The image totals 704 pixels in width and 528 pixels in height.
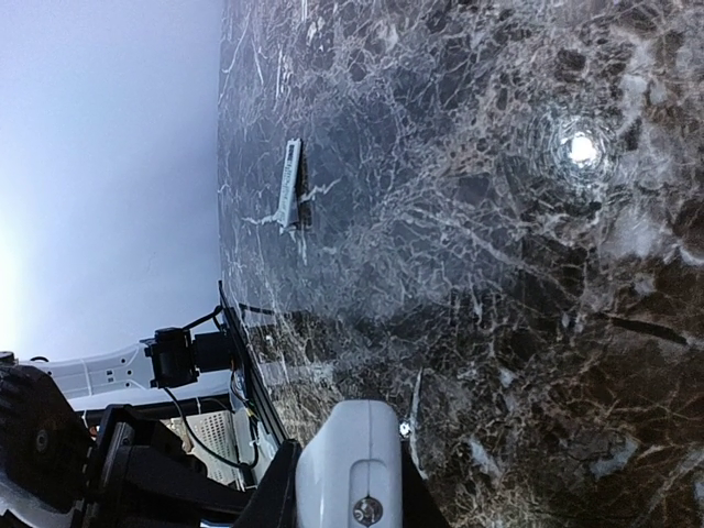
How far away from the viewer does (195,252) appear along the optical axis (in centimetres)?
70.2

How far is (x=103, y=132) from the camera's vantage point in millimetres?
572

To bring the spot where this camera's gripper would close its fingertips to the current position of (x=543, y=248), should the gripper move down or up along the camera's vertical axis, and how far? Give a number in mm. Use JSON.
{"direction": "up", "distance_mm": 56}

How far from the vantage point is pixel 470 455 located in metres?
0.11

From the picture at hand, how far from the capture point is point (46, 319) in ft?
1.99

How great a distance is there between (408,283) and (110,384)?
484 millimetres

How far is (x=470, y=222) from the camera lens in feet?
0.34

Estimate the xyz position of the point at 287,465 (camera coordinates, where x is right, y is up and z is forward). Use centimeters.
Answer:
(-1.2, -4.5, 7.6)

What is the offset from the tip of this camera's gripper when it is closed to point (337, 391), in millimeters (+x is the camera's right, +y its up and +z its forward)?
(-3, -20, 113)

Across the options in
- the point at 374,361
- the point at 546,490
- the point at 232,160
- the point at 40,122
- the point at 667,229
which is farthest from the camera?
the point at 40,122

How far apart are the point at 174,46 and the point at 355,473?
0.76 metres

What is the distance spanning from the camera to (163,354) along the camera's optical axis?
1.630ft

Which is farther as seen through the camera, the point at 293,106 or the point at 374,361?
the point at 293,106

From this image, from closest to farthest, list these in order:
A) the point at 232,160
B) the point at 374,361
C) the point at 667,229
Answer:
the point at 667,229 < the point at 374,361 < the point at 232,160

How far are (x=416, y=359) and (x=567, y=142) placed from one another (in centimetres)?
9.0

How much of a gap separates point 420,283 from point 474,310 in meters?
0.03

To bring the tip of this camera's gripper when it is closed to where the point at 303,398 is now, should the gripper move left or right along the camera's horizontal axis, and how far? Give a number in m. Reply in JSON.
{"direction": "left", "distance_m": 0.029}

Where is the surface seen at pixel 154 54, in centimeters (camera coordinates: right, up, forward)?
(-34.9, 39.3, 57.1)

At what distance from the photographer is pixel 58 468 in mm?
85

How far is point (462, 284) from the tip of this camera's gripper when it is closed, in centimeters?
6.0

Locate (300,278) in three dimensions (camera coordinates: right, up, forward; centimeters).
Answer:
(-2.7, -0.9, 24.7)

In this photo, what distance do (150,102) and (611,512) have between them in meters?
0.76

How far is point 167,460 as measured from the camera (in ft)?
0.43

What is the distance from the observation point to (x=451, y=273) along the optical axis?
112mm

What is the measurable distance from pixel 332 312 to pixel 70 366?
1.380ft

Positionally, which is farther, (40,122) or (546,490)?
(40,122)

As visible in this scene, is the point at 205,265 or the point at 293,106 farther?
the point at 205,265
